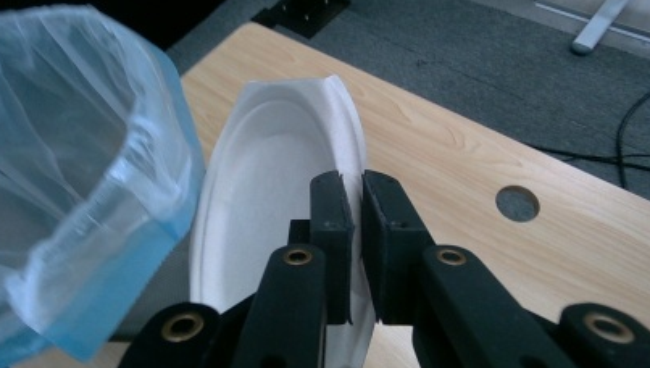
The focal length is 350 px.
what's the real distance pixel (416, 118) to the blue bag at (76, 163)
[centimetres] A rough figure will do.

About 42 cm.

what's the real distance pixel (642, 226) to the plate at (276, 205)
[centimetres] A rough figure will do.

About 44 cm.

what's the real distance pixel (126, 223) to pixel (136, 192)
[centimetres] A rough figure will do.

About 2 cm.

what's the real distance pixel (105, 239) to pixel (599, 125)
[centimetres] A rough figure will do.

About 144 cm.

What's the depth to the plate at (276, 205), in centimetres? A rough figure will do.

About 18 cm.

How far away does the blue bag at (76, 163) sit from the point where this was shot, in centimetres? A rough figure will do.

About 35 cm.

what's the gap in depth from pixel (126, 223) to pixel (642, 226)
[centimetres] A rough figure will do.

About 21 cm.

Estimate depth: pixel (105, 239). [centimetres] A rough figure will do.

About 18 cm.

